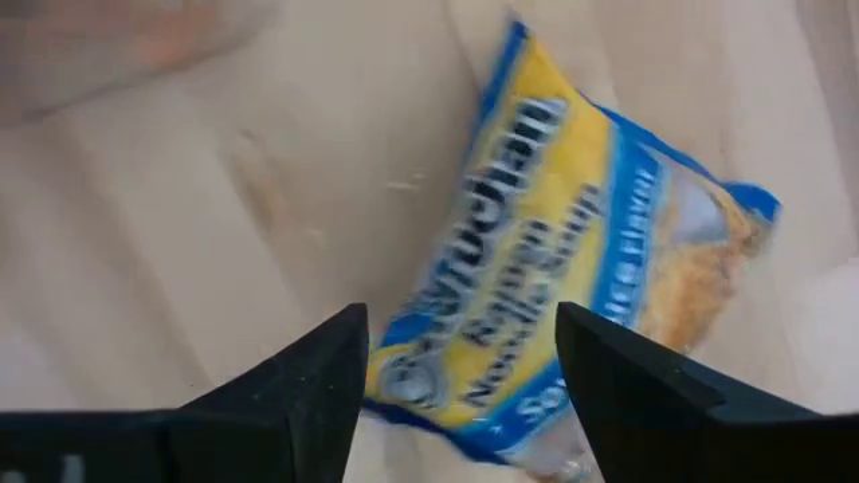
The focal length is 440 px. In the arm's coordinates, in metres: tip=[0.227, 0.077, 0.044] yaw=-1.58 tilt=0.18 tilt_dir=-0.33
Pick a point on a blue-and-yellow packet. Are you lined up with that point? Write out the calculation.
Blue-and-yellow packet: at (532, 279)
Where the gripper would land: (460, 300)
Gap right in the image ≈ 0.020 m
Gap up in the image ≈ 0.006 m
Image right, in the arm's axes = (cos(yaw), sin(yaw)) = (cos(-1.58), sin(-1.58)) = (-0.009, -1.000)
Image up, in the arm's axes = (-sin(yaw), cos(yaw)) = (1.000, -0.009)
Move = gap right × image right + gap up × image up = 0.020 × (-0.009, -1.000) + 0.006 × (1.000, -0.009) = (0.006, -0.020) m
Goal = tip + move = (0.227, 0.077) + (0.006, -0.020) = (0.233, 0.057) m
Distance to move = √(0.006² + (-0.020)²) = 0.021 m
Lined up (within 0.02 m)? 0.021 ≥ 0.02, so no
